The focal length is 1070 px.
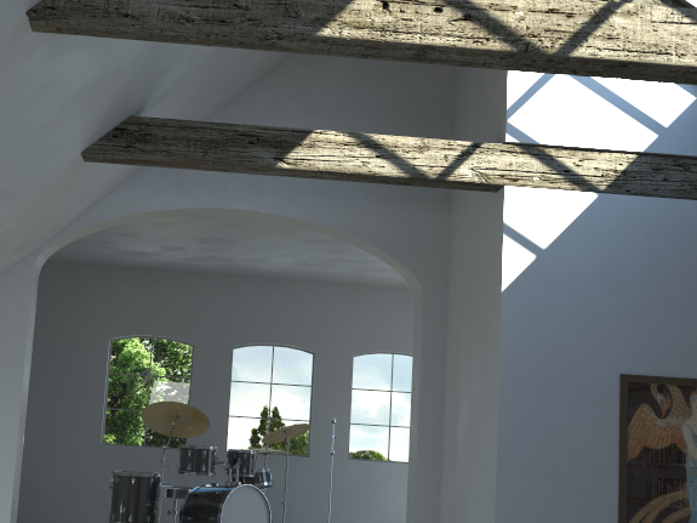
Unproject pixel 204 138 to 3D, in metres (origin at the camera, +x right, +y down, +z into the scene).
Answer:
(-0.80, -0.68, 5.90)

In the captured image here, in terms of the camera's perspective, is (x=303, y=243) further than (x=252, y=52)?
Yes

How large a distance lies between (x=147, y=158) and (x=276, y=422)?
6.77m

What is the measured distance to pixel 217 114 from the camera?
722 centimetres

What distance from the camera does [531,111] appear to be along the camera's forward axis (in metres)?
6.17

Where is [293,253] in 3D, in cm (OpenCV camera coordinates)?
(-54, -8, 1063)

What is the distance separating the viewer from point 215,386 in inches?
473

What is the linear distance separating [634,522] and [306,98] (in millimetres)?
3413

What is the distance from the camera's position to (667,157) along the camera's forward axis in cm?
626

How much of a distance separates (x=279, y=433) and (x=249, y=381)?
1947 mm

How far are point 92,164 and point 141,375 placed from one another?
621cm

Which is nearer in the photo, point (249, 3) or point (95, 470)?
point (249, 3)

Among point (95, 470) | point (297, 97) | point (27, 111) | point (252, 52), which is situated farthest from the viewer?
point (95, 470)

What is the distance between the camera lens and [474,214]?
6.70 m

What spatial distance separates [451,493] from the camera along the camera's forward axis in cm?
676

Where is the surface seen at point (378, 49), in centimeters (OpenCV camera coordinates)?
(11, -80, 411)

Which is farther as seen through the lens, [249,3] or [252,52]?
[252,52]

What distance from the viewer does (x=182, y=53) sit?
559cm

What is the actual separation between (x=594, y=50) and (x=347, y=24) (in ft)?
3.07

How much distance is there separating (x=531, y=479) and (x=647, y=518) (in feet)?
2.17

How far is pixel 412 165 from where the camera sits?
6.05m

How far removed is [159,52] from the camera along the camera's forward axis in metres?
5.31

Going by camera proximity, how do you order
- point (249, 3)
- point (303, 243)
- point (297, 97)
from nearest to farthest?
1. point (249, 3)
2. point (297, 97)
3. point (303, 243)
